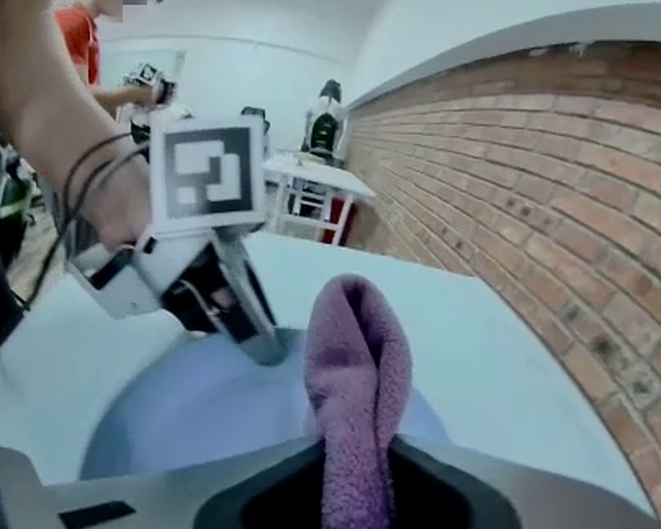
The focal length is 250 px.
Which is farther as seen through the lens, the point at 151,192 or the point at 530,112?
the point at 530,112

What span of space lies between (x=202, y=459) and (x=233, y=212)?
0.162 metres

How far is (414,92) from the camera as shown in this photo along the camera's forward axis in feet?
4.216

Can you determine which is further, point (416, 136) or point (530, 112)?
point (416, 136)

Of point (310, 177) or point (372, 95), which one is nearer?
point (310, 177)

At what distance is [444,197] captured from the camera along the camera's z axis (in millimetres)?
838

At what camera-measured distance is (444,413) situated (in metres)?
0.206

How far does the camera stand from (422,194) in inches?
39.02

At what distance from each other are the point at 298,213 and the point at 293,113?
284.1cm

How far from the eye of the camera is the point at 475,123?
72.6cm

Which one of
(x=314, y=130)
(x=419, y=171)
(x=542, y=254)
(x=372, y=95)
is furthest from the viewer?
(x=314, y=130)

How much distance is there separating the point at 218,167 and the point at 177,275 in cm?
6.6

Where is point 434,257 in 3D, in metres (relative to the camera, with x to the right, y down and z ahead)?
(0.360, -0.031, 0.819)

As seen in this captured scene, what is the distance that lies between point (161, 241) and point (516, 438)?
0.364m

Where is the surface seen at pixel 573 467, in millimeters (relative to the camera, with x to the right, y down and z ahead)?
(282, 228, 143)

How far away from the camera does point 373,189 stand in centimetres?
163.8

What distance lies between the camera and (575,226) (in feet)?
1.164

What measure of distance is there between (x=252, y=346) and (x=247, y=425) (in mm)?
61

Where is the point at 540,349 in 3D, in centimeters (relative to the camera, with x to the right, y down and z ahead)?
(39.7, 14.8, 34.8)

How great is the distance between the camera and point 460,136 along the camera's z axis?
80.2 cm

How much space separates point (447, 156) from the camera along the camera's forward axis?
0.863m

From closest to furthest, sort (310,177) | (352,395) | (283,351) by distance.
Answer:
1. (352,395)
2. (283,351)
3. (310,177)

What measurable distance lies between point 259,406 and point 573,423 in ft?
1.361
